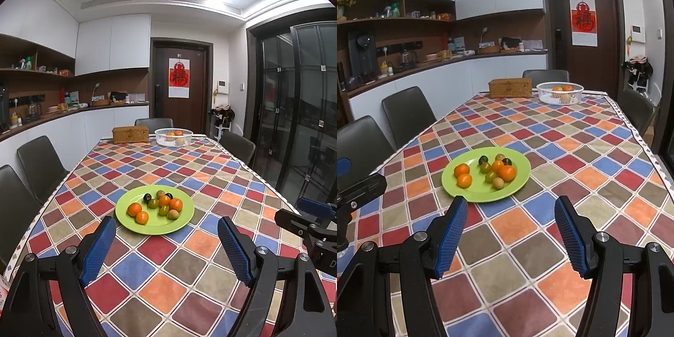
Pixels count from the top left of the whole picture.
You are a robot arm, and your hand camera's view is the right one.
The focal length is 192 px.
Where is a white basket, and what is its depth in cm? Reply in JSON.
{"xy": [559, 92], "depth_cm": 87.5}
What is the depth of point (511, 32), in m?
2.04
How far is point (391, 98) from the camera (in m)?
1.04
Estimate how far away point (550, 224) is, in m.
0.33
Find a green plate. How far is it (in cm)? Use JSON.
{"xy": [524, 171], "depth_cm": 45.1}
